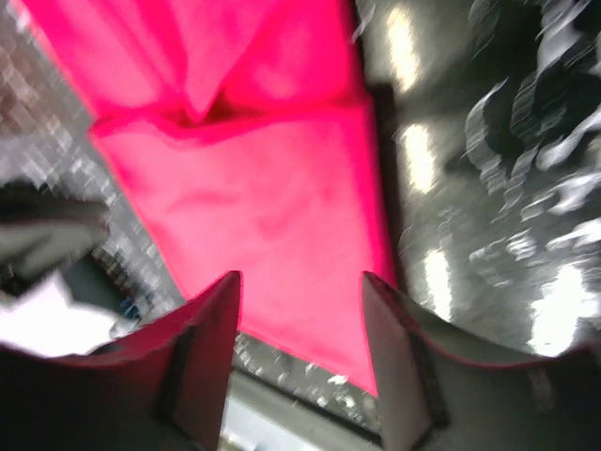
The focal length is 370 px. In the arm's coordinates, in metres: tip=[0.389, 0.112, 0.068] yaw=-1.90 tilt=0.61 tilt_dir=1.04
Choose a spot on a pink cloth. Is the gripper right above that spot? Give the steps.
Pink cloth: at (232, 132)
Spot straight below the gripper: (355, 212)
Gap right in the image ~ -0.069 m
Gap up in the image ~ 0.026 m
Image right, in the arm's axes = (cos(yaw), sin(yaw)) = (cos(-1.90), sin(-1.90)) = (-0.323, -0.946)
Image up, in the arm's axes = (-sin(yaw), cos(yaw)) = (0.946, -0.323)
Move = gap right * image right + gap up * image up = -0.069 * (-0.323, -0.946) + 0.026 * (0.946, -0.323) = (0.047, 0.057) m
New position = tip + move = (0.389, 0.112) + (0.047, 0.057) = (0.436, 0.169) m
Distance to move = sqrt(0.047**2 + 0.057**2) = 0.074 m
Lined up (within 0.02 m)? 0.074 >= 0.02, so no
